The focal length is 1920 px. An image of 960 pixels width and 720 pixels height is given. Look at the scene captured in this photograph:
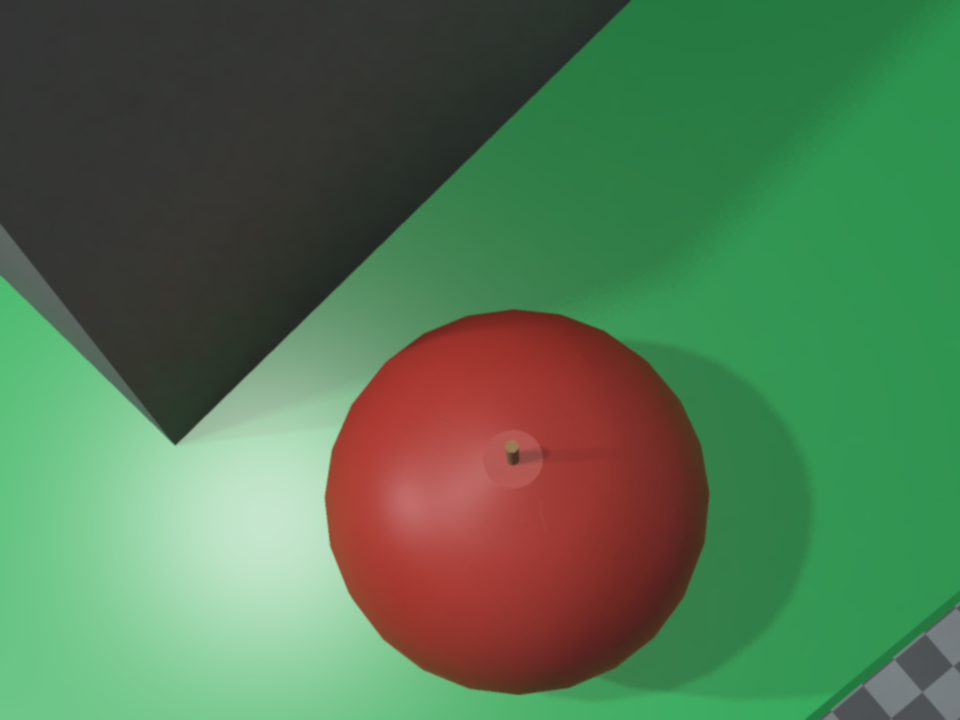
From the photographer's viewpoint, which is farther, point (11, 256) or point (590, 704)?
point (590, 704)

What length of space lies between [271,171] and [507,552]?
0.088 meters

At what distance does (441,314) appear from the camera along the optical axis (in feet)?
1.492

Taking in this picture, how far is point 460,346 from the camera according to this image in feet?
1.260

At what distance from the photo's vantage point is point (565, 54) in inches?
18.36

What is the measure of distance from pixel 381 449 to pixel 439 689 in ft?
0.254

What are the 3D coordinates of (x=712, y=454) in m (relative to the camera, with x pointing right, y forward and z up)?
(0.054, 0.442, -0.022)

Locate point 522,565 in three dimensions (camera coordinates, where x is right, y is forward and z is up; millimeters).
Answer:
(8, 366, -39)

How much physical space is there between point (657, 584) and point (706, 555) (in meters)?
0.059

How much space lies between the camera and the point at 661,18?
1.557 ft

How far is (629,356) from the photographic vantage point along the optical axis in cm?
39.1

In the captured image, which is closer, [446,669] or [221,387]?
[446,669]

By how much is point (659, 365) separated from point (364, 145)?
92 millimetres

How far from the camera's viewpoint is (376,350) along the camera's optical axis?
1.485 feet

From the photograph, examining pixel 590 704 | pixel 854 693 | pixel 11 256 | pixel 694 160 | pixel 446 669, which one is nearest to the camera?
pixel 11 256

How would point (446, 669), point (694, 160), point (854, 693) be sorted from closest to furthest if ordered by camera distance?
point (446, 669) → point (694, 160) → point (854, 693)

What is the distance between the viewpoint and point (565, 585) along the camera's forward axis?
1.206 feet

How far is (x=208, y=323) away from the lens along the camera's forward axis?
0.409m

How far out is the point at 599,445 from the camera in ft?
1.216

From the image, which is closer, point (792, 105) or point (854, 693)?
point (792, 105)

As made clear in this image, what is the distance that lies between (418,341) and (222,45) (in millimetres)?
93

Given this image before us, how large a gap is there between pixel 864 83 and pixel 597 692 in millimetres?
162

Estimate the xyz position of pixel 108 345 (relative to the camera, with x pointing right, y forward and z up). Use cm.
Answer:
(-7.3, 37.6, 0.3)
